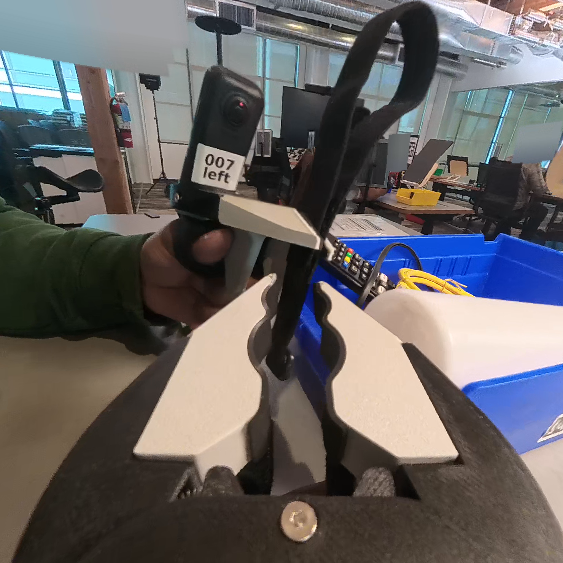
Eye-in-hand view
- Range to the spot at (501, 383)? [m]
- 0.120 m
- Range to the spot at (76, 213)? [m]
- 3.564 m
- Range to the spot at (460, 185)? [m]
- 4.209 m
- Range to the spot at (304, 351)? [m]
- 0.256 m
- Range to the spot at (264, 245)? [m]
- 0.218 m
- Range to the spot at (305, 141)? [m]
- 5.081 m
